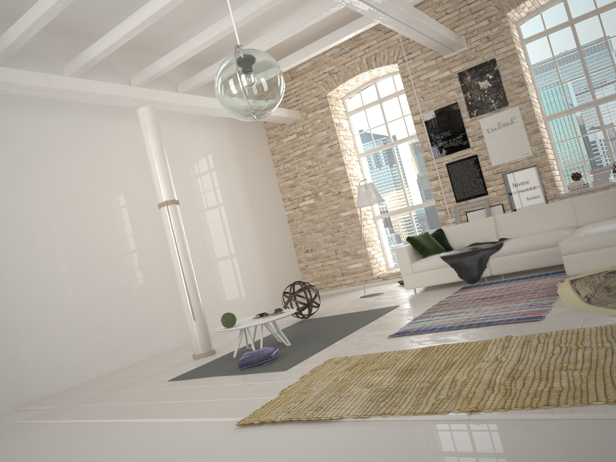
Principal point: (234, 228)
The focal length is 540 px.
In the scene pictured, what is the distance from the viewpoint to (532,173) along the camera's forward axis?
26.9 ft

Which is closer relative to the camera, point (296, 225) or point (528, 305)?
point (528, 305)

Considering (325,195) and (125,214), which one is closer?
(125,214)

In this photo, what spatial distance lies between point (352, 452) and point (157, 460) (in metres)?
1.17

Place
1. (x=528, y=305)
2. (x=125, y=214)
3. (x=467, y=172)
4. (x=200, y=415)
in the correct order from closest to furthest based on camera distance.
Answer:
(x=200, y=415) < (x=528, y=305) < (x=125, y=214) < (x=467, y=172)

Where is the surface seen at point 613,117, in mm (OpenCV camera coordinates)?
(5721, -1676, 8078)

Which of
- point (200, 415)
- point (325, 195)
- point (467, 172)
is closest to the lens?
point (200, 415)

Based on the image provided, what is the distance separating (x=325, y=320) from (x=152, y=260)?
8.98 ft

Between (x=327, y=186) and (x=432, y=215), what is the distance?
6.57 ft

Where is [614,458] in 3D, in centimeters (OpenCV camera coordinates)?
(133, 80, 187)

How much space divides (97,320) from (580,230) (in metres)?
5.96

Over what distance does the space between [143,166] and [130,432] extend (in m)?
5.18

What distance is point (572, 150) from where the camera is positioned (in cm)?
845

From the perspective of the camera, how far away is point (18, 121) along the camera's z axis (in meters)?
6.86

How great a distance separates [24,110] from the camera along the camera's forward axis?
697cm

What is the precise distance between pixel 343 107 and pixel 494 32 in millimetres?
3057

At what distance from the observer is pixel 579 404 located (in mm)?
2331

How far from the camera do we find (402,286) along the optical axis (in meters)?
8.78

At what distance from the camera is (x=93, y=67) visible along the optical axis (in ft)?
26.4

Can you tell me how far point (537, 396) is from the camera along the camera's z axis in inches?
100.0

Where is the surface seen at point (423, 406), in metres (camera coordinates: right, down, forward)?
(0.99, 0.93, 2.79)

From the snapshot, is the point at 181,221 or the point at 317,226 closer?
the point at 181,221

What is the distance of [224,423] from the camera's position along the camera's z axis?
3.47 meters
